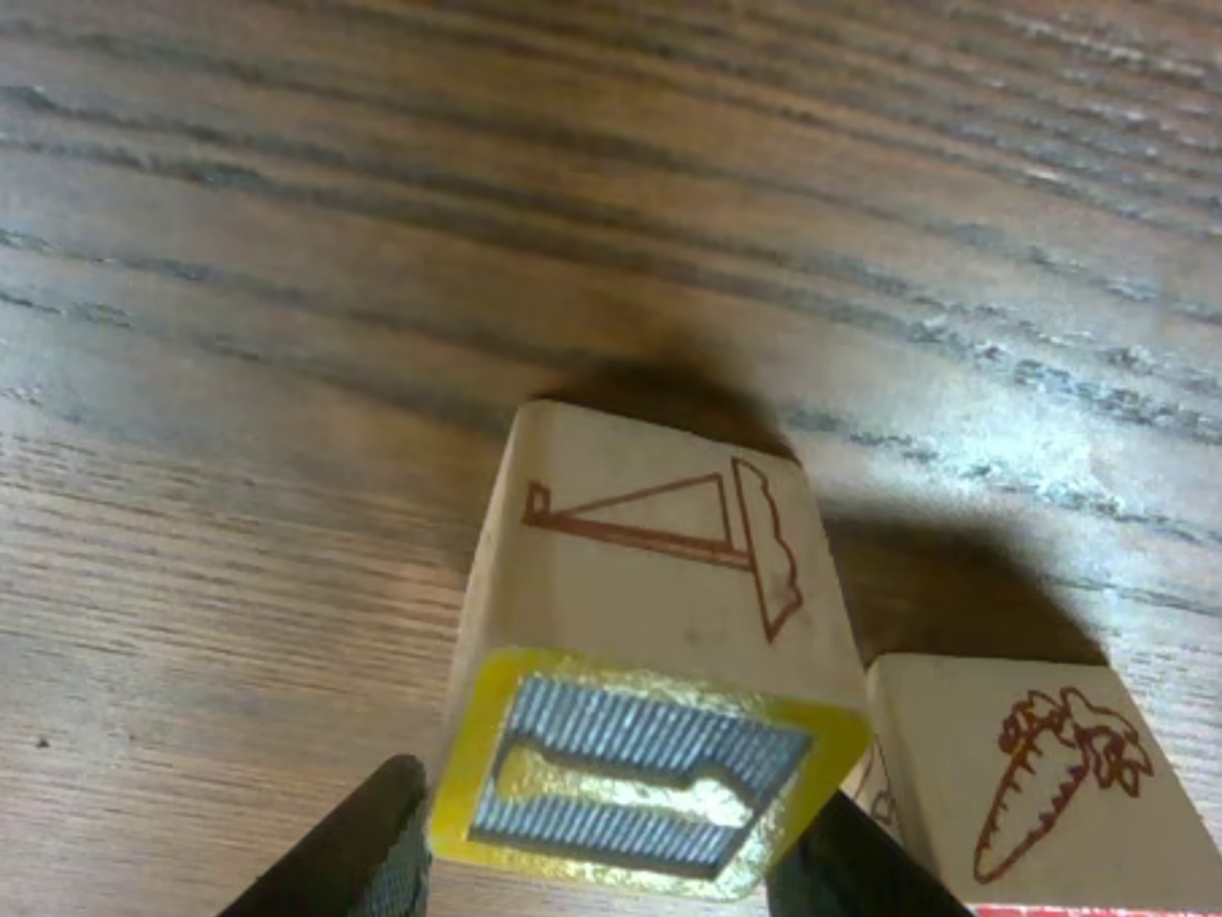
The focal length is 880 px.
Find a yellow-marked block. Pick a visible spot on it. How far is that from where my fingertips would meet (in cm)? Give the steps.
Where the fingertips would meet: at (594, 803), depth ≈ 9.5 cm
Yellow-marked block: at (662, 726), depth ≈ 6.7 cm
Forward = object depth - fingertip depth = 6.7 - 9.5 = -2.8 cm
Right of the fingertips ≈ 0.5 cm
Down from the fingertips ≈ -1.6 cm
Total distance = √(forward² + right² + down²) = √((-2.8)² + 0.5² + (-1.6)²) = 3.3 cm
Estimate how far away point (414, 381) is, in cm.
8.2
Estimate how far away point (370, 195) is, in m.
0.071
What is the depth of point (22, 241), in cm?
7.4
